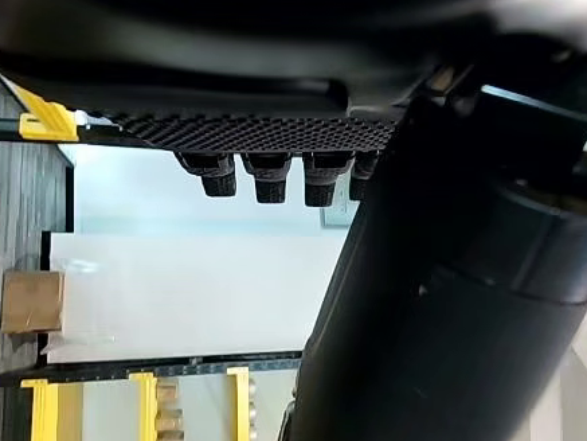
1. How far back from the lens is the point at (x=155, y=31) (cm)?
5.4cm
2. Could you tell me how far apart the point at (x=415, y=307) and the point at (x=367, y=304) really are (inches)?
0.3in
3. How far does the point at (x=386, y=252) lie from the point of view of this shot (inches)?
2.5in
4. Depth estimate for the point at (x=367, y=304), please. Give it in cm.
6.7cm
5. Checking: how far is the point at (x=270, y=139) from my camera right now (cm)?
8.5cm
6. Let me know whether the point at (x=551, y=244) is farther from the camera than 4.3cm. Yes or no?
yes
